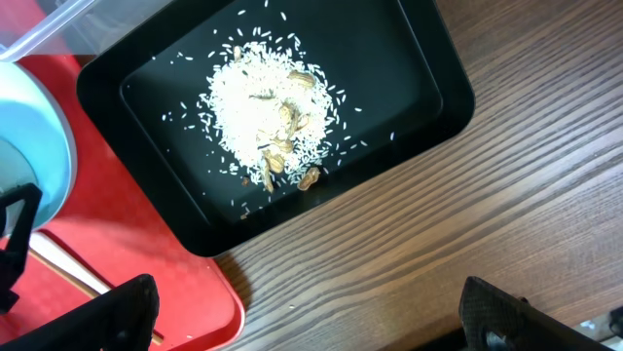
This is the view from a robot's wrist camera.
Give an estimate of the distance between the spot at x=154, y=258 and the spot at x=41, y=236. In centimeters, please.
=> about 12 cm
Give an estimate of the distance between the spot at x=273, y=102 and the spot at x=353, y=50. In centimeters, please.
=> about 8 cm
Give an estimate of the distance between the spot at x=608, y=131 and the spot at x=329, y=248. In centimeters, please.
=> about 27 cm
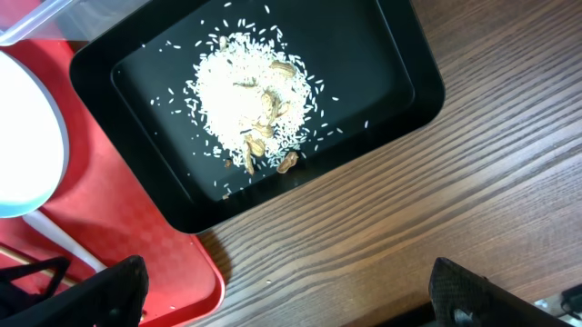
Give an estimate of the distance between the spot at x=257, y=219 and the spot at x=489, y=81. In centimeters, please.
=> about 26 cm
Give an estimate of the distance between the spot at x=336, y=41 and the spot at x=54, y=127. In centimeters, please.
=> about 29 cm
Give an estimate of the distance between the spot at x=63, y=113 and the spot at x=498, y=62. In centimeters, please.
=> about 42 cm
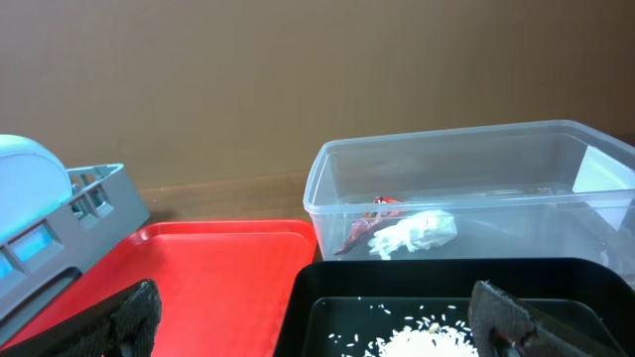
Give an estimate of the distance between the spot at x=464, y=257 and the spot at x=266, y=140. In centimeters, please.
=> about 41 cm
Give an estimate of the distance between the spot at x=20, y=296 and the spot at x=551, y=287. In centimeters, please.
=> about 55 cm
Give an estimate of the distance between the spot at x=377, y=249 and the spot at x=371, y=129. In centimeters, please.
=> about 31 cm
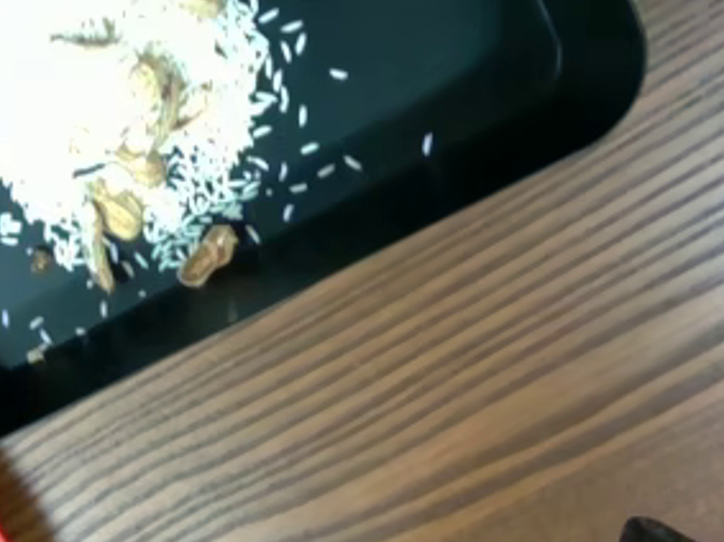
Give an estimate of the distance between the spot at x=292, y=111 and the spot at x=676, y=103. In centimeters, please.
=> about 13 cm
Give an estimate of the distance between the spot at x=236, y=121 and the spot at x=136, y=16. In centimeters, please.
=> about 5 cm
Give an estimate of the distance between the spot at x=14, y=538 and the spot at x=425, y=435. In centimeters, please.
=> about 17 cm
